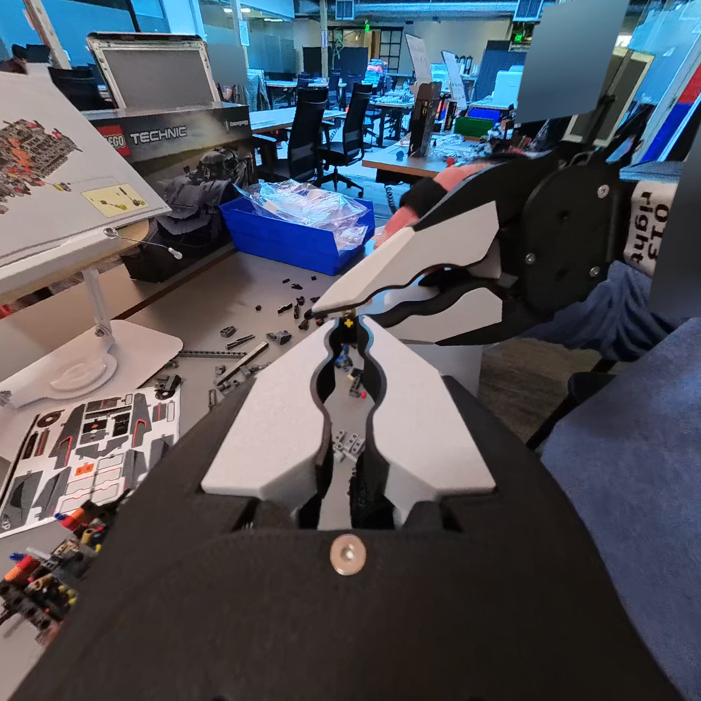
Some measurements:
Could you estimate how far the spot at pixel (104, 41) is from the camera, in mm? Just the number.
649
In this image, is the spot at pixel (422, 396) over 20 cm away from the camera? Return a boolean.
false
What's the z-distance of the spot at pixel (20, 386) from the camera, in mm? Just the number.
387
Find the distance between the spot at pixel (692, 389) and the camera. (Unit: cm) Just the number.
23.8
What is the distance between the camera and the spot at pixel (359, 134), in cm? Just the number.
314.4
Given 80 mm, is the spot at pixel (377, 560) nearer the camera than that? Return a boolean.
true
